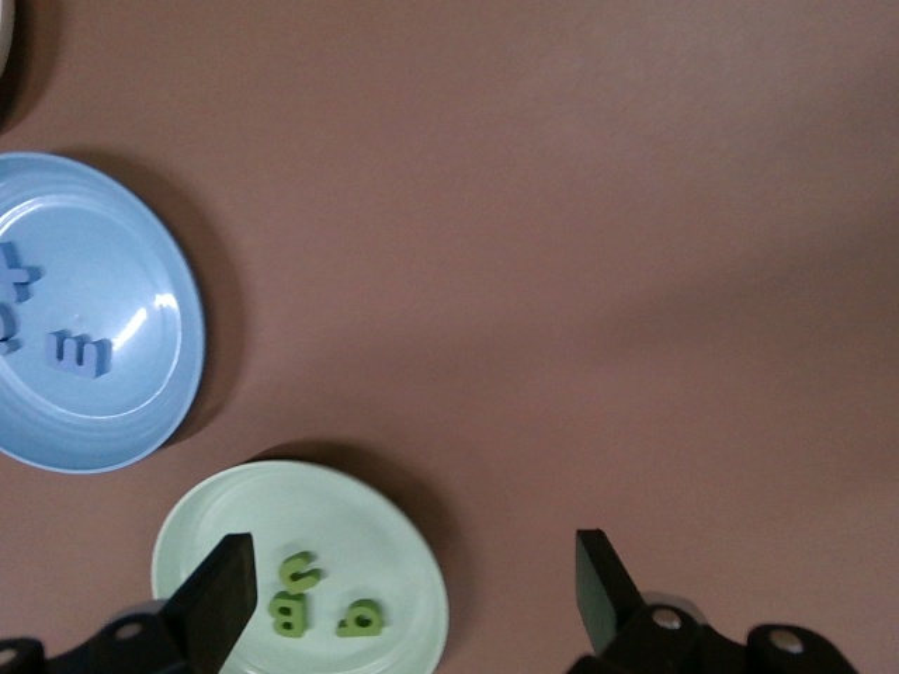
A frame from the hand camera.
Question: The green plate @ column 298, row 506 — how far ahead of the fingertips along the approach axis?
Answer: 18.7 cm

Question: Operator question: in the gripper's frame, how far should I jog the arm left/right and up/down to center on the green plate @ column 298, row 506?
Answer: 8.9 cm left; 7.2 cm down

